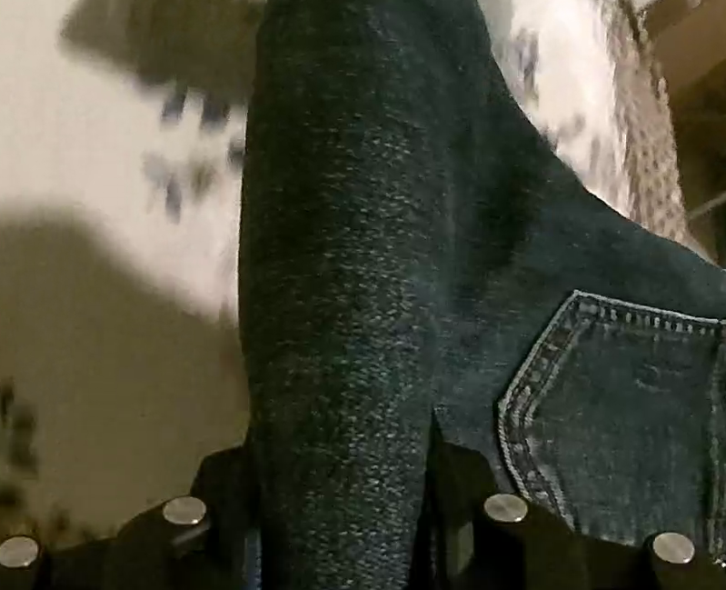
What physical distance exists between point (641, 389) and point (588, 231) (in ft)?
0.206

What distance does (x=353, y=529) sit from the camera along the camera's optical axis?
0.272ft

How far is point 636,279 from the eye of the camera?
197mm

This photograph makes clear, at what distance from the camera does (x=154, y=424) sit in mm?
291

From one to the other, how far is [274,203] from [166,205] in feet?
0.786

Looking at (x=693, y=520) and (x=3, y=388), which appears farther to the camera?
(x=3, y=388)

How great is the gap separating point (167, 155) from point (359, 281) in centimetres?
26.9

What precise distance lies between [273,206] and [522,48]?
56.5cm

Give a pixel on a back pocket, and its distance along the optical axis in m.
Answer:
[625, 395], 0.185 m

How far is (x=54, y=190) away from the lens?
0.282 m

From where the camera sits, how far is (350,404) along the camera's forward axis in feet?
0.296

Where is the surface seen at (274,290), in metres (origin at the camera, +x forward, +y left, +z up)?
(0.099, 0.016, 0.001)

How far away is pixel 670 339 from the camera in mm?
198

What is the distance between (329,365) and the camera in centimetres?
9.2

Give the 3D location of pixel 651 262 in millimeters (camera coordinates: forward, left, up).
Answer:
(203, -116, 11)

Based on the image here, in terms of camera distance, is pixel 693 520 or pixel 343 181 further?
pixel 693 520

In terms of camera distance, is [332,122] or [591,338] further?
[591,338]

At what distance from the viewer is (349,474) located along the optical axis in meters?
0.086
